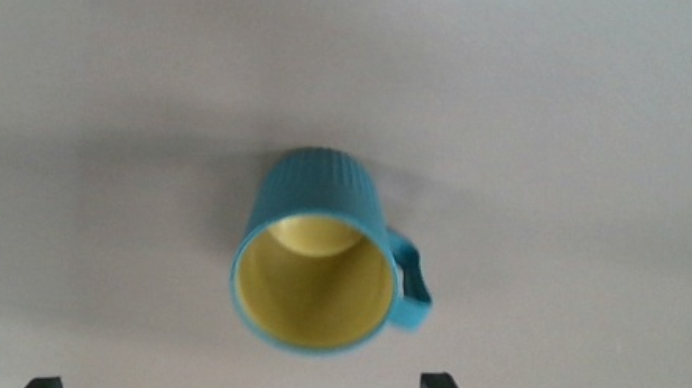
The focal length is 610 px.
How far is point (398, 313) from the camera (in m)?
0.327
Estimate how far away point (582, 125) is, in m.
0.337
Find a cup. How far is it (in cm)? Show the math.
Location: (321, 276)
Endpoints: (291, 153), (345, 348)
Size in pixels = sqrt((345 - 291)**2 + (348 - 153)**2) = 202 px
True size ~ 11.3 cm
Distance = focal length * true size / size in pixels = 610 * 11.3 / 202 = 34.1 cm
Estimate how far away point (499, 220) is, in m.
0.364
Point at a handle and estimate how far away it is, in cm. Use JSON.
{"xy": [412, 307], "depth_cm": 32.6}
